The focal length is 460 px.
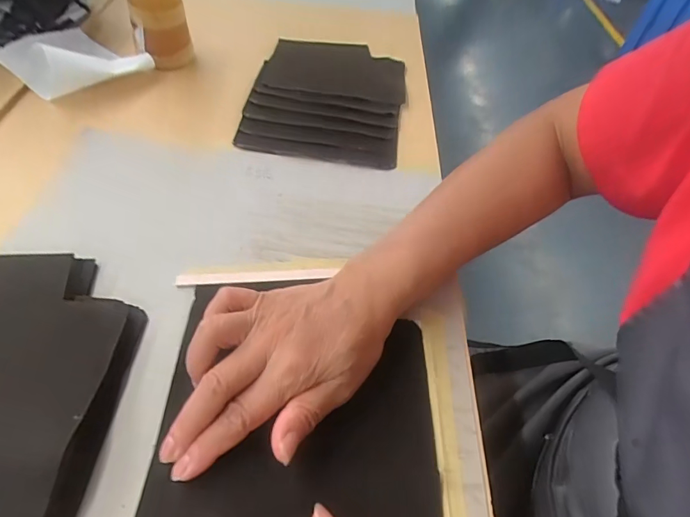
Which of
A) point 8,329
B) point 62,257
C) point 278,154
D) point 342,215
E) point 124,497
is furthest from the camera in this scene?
point 278,154

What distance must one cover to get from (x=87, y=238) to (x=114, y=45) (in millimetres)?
312

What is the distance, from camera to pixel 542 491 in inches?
13.74

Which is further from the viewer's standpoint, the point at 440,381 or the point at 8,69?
the point at 8,69

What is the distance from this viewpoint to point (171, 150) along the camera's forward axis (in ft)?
1.543

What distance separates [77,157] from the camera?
463 mm

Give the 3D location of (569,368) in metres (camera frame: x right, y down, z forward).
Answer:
(0.210, 0.102, 0.428)

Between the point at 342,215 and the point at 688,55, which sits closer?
the point at 688,55

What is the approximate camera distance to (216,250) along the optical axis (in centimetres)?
38.2

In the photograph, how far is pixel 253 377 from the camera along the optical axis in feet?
0.905

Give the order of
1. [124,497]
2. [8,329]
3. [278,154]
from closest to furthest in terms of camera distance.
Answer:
[124,497] < [8,329] < [278,154]

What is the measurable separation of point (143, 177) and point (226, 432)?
11.19 inches

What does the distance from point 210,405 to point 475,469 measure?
6.58 inches

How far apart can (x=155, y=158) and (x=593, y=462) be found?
1.516 ft

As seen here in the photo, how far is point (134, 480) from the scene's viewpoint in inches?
10.54

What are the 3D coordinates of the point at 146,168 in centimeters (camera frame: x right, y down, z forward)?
(-19.6, -8.9, 45.2)

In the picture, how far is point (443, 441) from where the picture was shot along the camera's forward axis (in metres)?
0.298

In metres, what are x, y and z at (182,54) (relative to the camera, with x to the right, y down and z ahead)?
(-0.192, -0.240, 0.540)

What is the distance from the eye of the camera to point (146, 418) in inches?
11.39

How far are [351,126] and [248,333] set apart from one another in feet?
0.957

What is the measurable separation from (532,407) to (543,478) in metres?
0.075

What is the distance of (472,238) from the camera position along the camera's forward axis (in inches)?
14.06
